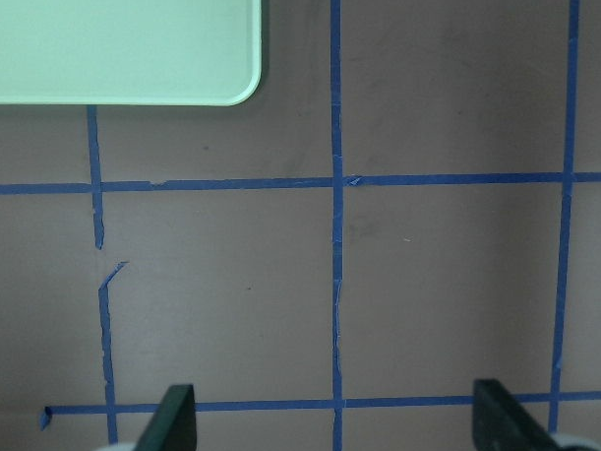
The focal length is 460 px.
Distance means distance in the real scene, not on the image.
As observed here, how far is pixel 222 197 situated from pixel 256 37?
0.520 feet

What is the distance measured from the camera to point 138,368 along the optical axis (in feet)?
1.583

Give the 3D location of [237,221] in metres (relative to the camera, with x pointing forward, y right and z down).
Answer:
(0.467, -0.064, -0.005)

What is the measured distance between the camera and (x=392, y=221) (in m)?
0.472

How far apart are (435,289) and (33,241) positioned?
418mm

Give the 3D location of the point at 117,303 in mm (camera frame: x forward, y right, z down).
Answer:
(473, -191, 82)

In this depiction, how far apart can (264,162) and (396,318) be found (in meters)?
0.214

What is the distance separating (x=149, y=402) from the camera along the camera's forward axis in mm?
488

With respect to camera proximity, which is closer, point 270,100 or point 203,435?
point 270,100

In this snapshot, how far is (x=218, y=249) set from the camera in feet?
1.542

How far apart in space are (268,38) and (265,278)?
0.239 meters

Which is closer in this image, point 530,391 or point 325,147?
point 325,147

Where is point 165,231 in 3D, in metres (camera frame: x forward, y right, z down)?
(0.466, -0.138, 0.007)

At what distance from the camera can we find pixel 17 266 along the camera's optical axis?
0.465 meters

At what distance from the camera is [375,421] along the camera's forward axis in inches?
19.62

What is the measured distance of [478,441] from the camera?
0.142 metres

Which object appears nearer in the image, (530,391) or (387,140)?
(387,140)

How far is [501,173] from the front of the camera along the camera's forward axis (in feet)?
1.540

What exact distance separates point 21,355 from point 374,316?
14.78 inches

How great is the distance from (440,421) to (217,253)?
0.304 metres

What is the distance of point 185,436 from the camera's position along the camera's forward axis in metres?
0.133
